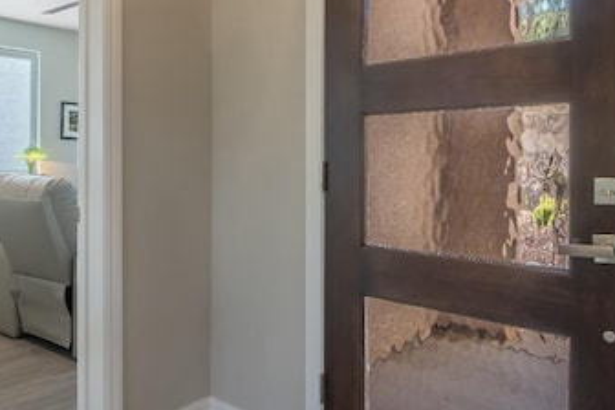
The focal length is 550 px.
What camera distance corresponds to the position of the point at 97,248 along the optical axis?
6.53 ft

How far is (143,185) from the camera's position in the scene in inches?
82.9

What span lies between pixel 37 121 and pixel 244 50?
17.7 ft

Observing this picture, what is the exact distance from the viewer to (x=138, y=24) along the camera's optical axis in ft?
6.65

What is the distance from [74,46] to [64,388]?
554cm

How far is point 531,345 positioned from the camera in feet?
5.32

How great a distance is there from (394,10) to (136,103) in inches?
39.7

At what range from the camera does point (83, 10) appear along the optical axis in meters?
1.97

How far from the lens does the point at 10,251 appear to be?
332cm

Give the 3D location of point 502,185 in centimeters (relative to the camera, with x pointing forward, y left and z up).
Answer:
(164, -55, 6)

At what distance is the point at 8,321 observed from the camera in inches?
136

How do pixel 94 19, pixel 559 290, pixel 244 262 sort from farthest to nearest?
pixel 244 262 → pixel 94 19 → pixel 559 290

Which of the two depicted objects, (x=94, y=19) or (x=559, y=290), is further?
(x=94, y=19)

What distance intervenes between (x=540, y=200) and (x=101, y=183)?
57.1 inches

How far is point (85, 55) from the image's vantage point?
1955 mm

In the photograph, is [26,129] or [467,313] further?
[26,129]

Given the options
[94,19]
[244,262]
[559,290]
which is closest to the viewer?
[559,290]

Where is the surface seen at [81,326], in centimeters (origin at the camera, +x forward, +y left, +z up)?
(204, 86, -46)

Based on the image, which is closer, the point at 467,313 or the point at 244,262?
the point at 467,313

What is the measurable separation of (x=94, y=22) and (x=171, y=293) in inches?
43.6

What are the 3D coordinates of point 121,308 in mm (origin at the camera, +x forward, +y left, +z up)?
(2047, 707, -387)

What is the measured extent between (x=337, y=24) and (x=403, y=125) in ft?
1.45

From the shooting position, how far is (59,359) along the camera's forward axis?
10.3 ft
